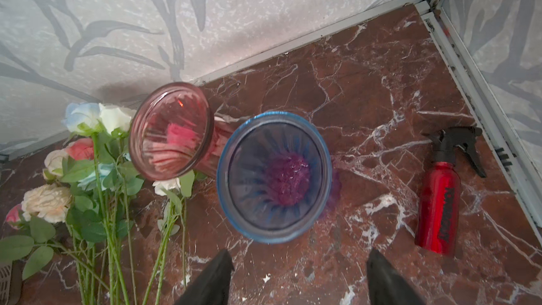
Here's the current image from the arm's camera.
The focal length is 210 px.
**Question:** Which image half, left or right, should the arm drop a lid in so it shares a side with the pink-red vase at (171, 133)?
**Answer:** left

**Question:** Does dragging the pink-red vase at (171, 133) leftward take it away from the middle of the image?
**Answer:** yes

